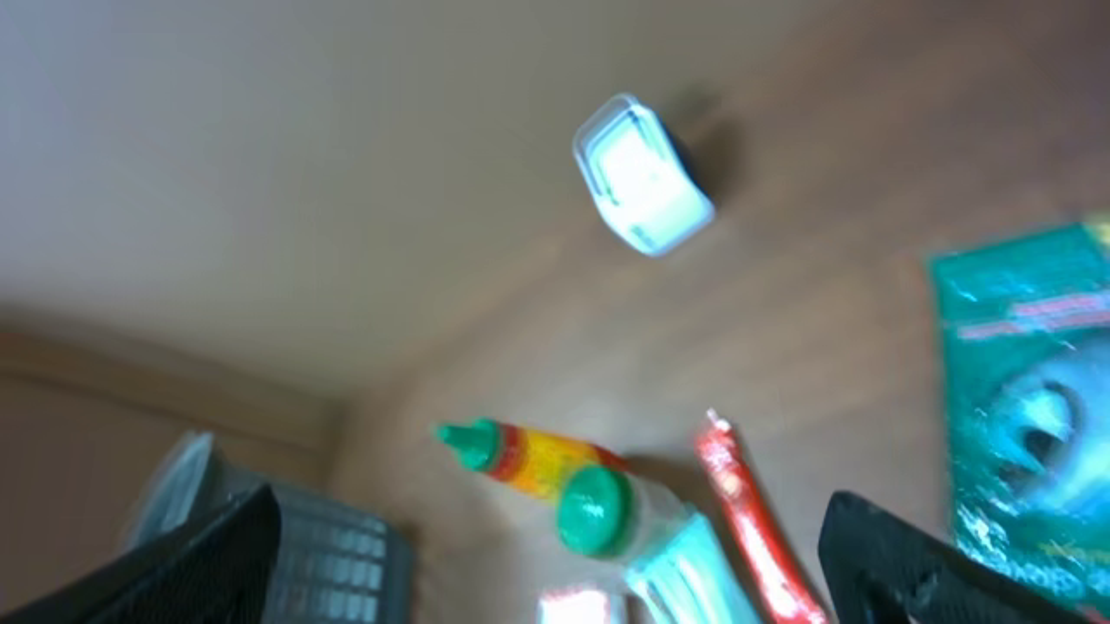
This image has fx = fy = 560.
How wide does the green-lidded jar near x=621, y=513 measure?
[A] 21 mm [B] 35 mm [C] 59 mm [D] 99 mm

C

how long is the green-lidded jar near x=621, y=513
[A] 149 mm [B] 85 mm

B

